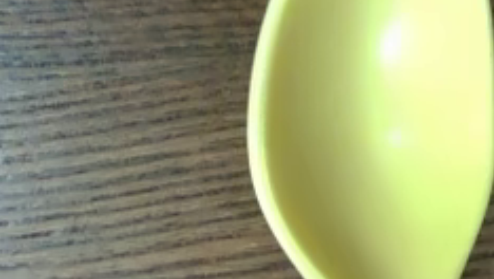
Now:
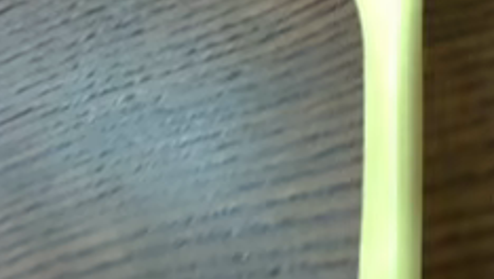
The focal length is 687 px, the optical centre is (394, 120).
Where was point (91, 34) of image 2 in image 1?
out of view
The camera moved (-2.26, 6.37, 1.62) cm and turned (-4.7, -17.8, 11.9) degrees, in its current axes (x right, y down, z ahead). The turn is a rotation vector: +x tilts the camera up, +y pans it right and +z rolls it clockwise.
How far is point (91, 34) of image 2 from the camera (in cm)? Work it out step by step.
In image 1: out of view, so can't triangulate
Depth: about 11.5 cm
